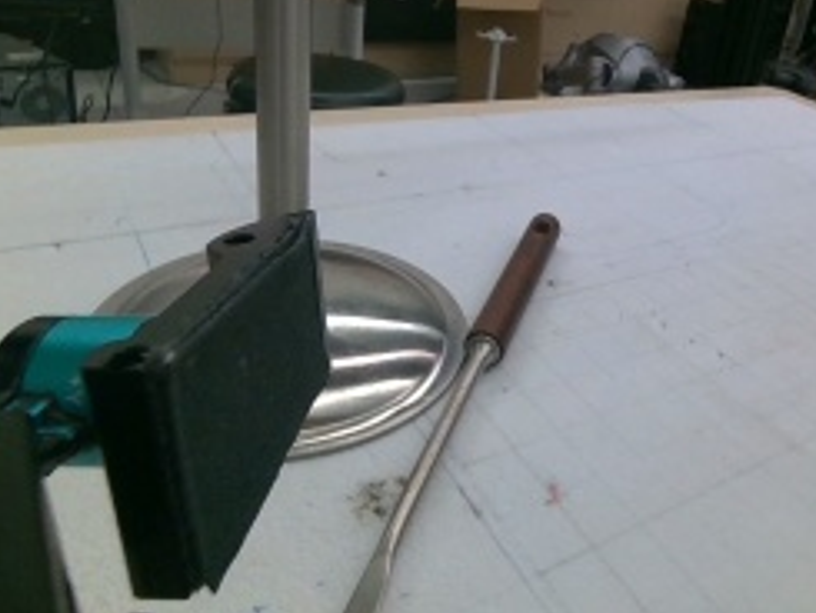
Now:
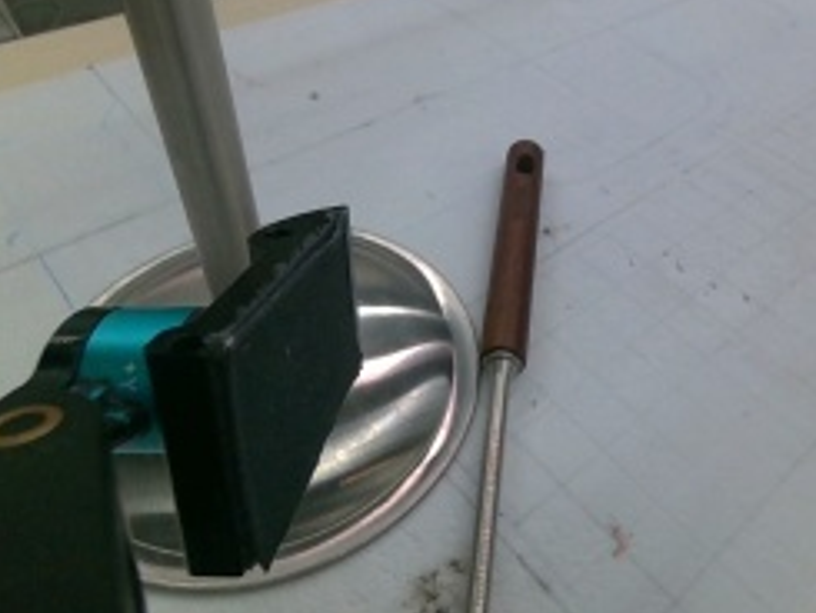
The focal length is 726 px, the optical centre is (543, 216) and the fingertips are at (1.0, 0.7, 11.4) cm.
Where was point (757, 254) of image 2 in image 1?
[740, 328]
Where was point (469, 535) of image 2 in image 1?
[417, 462]
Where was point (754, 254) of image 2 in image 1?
[737, 327]
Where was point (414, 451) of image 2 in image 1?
[390, 396]
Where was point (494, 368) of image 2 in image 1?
[476, 349]
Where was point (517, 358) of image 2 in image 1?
[497, 346]
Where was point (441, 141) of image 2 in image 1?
[477, 213]
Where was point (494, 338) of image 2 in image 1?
[482, 327]
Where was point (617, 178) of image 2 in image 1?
[624, 259]
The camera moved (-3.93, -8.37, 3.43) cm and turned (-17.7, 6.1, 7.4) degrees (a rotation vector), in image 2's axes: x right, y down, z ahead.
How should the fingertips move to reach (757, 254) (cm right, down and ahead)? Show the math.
Match in image 1: (740, 328)
Lens distortion: small
Corrected for the turn = (740, 328) rotated by (17.7, -6.1, -7.4) degrees = (658, 81)
Shift in y = 81 - 254 = -173 px
Pixels from centre = 81 - 216 = -135 px
Depth = (focal length · move down - pixels from centre · move ahead) / shift = (726 · (-8.37) - (-135) · 3.43) / (-173) = (-6076.62 - (-463.05)) / (-173) = -5613.57 / (-173) = 32.4 cm
Right of the camera = (x - centre x) · depth / focal length = (757 - 543) · 32.4 / 726 = 9.6 cm
Down from the camera = (y - centre y) · depth / focal length = (254 - 216) · 32.4 / 726 = 1.7 cm
Offset = (right, down, depth) - fingertips = (9.6, 1.7, 32.4) - (1.0, 0.7, 11.4) = (8.6, 1.0, 21.0) cm
Between the fingers? no
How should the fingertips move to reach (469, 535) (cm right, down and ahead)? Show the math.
Match in image 1: (417, 462)
Lens distortion: small
Corrected for the turn = (417, 462) rotated by (17.7, -6.1, -7.4) degrees = (363, 250)
Shift in y = 250 - 535 = -285 px
Pixels from centre = 250 - 216 = 34 px
Depth = (focal length · move down - pixels from centre · move ahead) / shift = (726 · (-8.37) - 34 · 3.43) / (-285) = (-6076.62 - 116.62) / (-285) = -6193.24 / (-285) = 21.7 cm
Right of the camera = (x - centre x) · depth / focal length = (469 - 543) · 21.7 / 726 = -2.2 cm
Down from the camera = (y - centre y) · depth / focal length = (535 - 216) · 21.7 / 726 = 9.5 cm
Offset = (right, down, depth) - fingertips = (-2.2, 9.5, 21.7) - (1.0, 0.7, 11.4) = (-3.2, 8.8, 10.3) cm
Between the fingers? no
